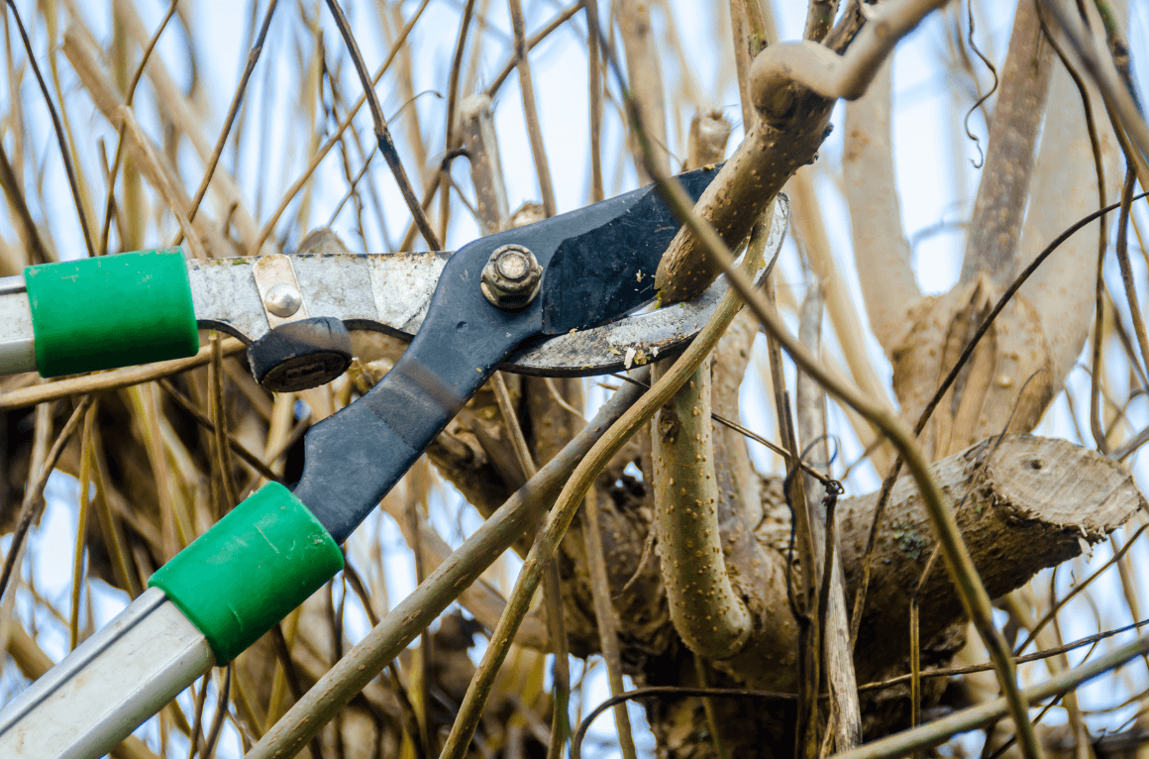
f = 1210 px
Along the viewing direction, how far away is the green rubber grip at <250, 570>?
~0.334 m.
Estimate, in the real 3D scene, the distance from the green rubber grip at <250, 570> to the branch being cut at <694, 524>.
~0.143 m.
Looking at this photo, what's the depth of the branch being cut at <694, 524>?
~0.395 m.
what is distance of the black metal blade at <481, 343> to the camera
~0.382 m.
Does the spot at <94, 279> sit beyond the 0.5 m mark from the camera?
No.
What distance is the spot at <277, 580> from the camera at?
~0.335 m.
